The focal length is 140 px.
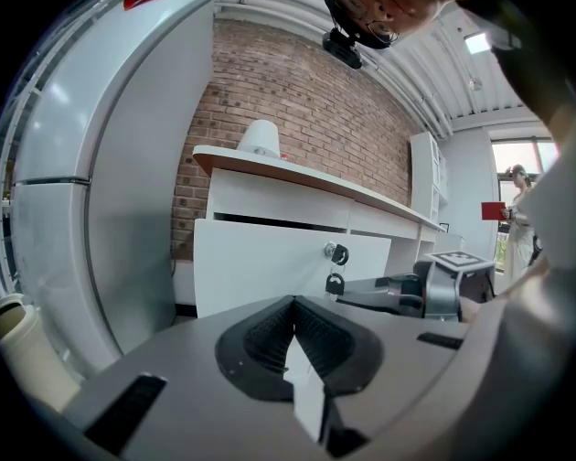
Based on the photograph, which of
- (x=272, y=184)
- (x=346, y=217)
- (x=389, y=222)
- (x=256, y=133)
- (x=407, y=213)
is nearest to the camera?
(x=272, y=184)

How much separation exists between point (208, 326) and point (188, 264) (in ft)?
2.602

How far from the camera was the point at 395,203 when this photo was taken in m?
0.303

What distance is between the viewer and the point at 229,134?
656 millimetres

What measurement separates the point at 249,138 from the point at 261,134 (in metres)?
0.054

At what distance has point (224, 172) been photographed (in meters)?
0.220

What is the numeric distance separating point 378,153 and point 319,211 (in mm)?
1281

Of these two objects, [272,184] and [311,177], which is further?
[272,184]

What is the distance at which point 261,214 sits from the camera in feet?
0.832

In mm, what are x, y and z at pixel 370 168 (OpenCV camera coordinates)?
(719, -537, 1039)

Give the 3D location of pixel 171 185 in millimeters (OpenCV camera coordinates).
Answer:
(-549, -213, 521)

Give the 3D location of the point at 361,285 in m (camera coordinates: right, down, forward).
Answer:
(0.085, 0.064, 0.143)

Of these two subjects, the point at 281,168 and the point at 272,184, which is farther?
the point at 272,184

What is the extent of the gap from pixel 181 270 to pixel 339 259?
0.827m

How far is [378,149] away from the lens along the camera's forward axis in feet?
3.455

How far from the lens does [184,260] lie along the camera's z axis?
0.660m

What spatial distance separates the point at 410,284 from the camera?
4.42 inches

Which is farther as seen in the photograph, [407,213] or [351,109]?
[351,109]

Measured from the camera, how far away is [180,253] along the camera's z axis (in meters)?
0.654

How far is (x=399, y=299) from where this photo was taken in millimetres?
106

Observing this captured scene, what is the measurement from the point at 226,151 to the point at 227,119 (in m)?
0.762

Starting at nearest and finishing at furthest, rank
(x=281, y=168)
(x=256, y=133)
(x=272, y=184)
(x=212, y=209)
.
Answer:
(x=281, y=168)
(x=212, y=209)
(x=272, y=184)
(x=256, y=133)

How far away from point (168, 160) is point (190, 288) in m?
0.666
